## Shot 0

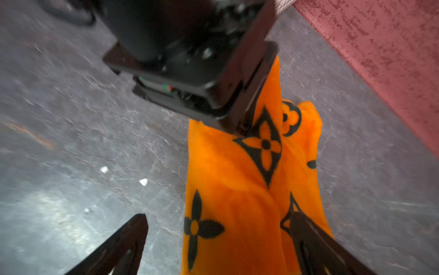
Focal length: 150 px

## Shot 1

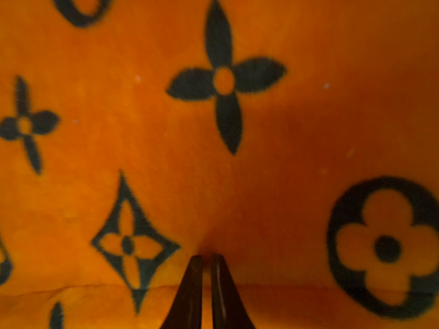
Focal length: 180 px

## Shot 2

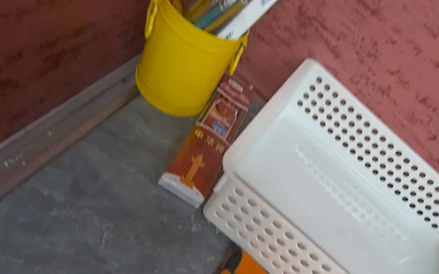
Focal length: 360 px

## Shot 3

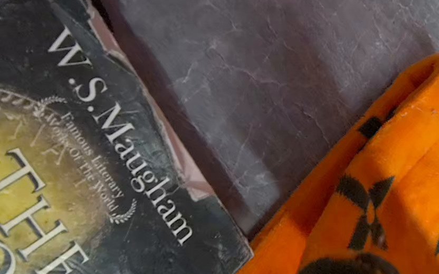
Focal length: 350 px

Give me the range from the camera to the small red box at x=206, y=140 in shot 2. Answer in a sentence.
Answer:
The distance between the lens and the small red box at x=206, y=140 in shot 2 is 41.3 centimetres.
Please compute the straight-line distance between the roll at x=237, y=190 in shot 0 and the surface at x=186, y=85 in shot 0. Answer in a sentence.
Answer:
Measured point to point, the roll at x=237, y=190 in shot 0 and the surface at x=186, y=85 in shot 0 are 9.8 centimetres apart.
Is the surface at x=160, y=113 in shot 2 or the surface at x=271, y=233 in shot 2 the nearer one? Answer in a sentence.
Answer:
Between the surface at x=160, y=113 in shot 2 and the surface at x=271, y=233 in shot 2, the lens is nearest to the surface at x=271, y=233 in shot 2.
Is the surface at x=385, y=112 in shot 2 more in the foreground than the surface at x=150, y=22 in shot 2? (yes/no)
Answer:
No.
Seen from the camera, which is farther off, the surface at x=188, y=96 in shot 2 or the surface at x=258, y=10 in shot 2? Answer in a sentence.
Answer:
Of the surface at x=188, y=96 in shot 2 and the surface at x=258, y=10 in shot 2, the more remote from the camera is the surface at x=188, y=96 in shot 2.
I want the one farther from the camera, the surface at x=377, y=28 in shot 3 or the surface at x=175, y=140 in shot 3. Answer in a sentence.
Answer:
As for the surface at x=377, y=28 in shot 3 and the surface at x=175, y=140 in shot 3, the farther away is the surface at x=377, y=28 in shot 3.
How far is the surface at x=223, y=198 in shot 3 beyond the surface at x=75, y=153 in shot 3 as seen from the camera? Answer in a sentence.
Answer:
Measured from the camera, the surface at x=223, y=198 in shot 3 sits behind the surface at x=75, y=153 in shot 3 by 3.1 centimetres.
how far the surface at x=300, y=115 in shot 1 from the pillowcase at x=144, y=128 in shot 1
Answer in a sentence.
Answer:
The direct distance between the surface at x=300, y=115 in shot 1 and the pillowcase at x=144, y=128 in shot 1 works out to 7.4 centimetres.
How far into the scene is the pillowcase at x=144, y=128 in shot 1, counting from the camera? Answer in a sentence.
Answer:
Relative to the camera, the pillowcase at x=144, y=128 in shot 1 sits at a depth of 9.1 centimetres.
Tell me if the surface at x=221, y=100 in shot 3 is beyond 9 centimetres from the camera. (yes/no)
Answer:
Yes.
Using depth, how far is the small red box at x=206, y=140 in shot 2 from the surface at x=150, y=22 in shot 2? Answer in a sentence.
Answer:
The estimated distance from the surface at x=150, y=22 in shot 2 to the small red box at x=206, y=140 in shot 2 is 13.1 centimetres.
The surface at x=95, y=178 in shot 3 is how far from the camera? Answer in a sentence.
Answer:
The distance between the lens and the surface at x=95, y=178 in shot 3 is 15.9 centimetres.
